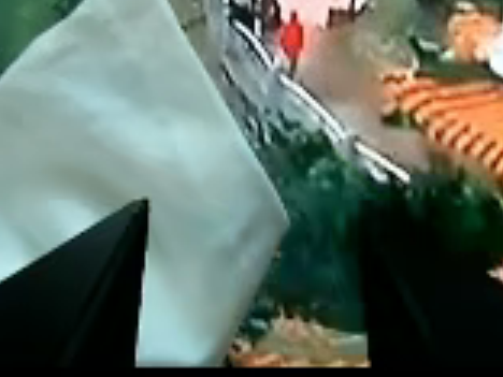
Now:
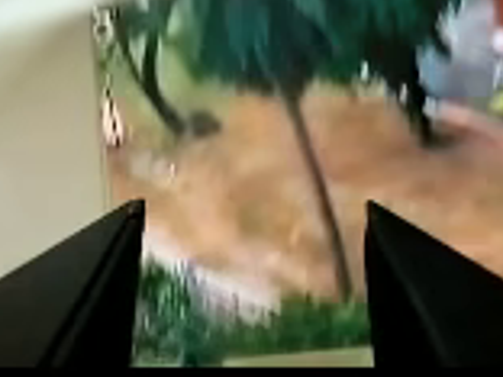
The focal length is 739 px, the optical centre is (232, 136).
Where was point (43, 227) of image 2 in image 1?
out of view
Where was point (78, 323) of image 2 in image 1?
on the gripper
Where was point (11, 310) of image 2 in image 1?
on the gripper
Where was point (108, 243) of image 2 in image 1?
on the gripper
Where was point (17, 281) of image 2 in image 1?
on the gripper
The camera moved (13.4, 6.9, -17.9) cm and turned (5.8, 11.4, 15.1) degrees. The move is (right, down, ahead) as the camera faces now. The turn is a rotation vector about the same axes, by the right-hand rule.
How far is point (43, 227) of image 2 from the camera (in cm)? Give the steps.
Same point in image 1: out of view, so can't triangulate
Estimated depth ≈ 37.7 cm
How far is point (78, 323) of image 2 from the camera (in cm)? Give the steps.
Same point in image 1: it moves with the camera, so can't triangulate
Estimated depth ≈ 12.2 cm
